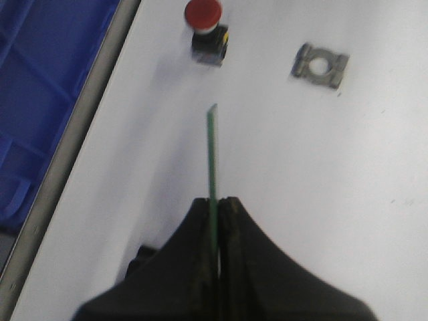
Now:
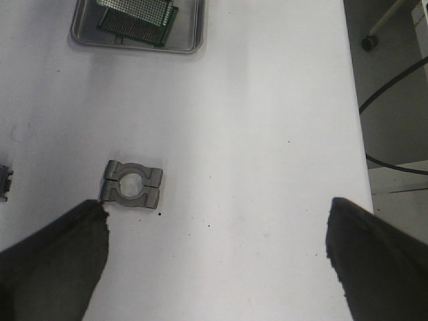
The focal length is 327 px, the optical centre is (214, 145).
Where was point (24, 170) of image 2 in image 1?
[234, 46]
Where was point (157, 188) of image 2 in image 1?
[342, 71]
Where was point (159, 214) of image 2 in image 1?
[339, 94]
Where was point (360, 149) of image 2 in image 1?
out of view
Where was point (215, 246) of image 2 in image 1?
[386, 128]
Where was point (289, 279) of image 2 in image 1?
out of view
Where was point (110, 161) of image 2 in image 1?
[303, 45]
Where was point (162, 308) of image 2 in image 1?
[334, 165]
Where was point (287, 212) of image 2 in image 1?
out of view
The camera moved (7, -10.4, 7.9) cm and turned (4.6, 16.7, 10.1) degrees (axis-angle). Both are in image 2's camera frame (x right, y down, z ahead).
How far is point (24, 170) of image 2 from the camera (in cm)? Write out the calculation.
In image 1: (234, 46)
Lens distortion: small
Without the rotation = (234, 46) rotated by (-4.6, -16.7, -10.1) degrees = (122, 78)
Parallax in x = 122 - 24 = 98 px
Pixels from centre = 122 - 214 = -92 px
Depth = (focal length · move right - pixels from centre · move ahead) / parallax = (327 · 7 - (-92) · 7.9) / 98 = (2289 - (-726.8)) / 98 = 3015.8 / 98 = 30.8 cm
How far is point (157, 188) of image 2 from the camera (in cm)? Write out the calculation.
In image 1: (342, 71)
Lens distortion: small
Without the rotation = (342, 71) rotated by (-4.6, -16.7, -10.1) degrees = (229, 90)
Parallax in y = 90 - 188 = -98 px
Pixels from centre = 90 - 145 = -55 px
Depth = (focal length · move down - pixels from centre · move ahead) / parallax = (327 · (-10.4) - (-55) · 7.9) / (-98) = (-3400.8 - (-434.5)) / (-98) = -2966.3 / (-98) = 30.3 cm
